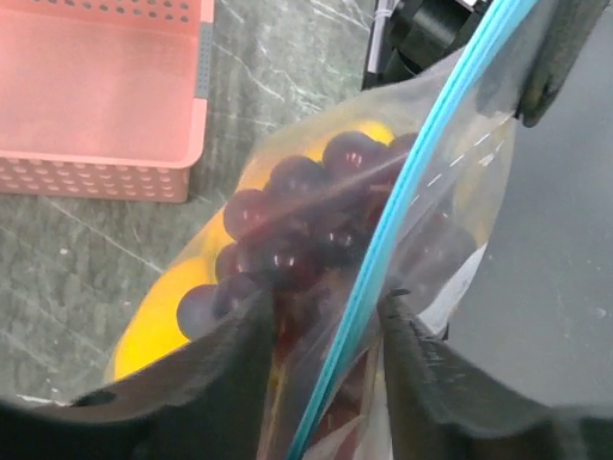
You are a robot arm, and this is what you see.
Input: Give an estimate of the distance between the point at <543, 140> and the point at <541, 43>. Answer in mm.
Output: Looks like 556 millimetres.
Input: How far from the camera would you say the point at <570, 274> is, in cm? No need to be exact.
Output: The camera is 52 centimetres from the point at <570, 274>.
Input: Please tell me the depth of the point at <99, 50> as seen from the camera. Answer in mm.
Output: About 521 millimetres from the camera.
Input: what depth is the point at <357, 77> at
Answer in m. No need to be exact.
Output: Somewhere near 0.57 metres.
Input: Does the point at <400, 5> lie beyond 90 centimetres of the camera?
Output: Nope
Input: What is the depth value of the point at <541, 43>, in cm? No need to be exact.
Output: 9 centimetres.
